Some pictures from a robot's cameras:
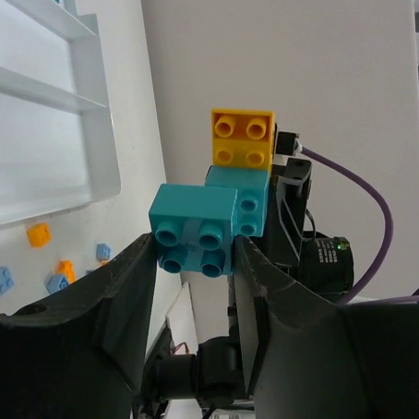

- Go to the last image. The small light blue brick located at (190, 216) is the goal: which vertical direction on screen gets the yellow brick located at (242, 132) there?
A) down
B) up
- A
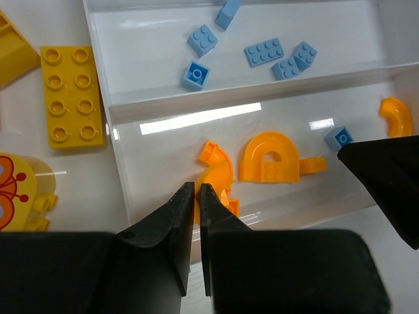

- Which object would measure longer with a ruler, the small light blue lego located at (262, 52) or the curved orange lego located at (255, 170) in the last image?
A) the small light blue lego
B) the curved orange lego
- B
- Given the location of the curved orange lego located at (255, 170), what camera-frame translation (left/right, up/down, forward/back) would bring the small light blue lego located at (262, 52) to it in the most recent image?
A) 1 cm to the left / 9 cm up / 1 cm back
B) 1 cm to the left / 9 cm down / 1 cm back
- B
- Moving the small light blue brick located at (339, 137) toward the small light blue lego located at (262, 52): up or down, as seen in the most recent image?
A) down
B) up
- B
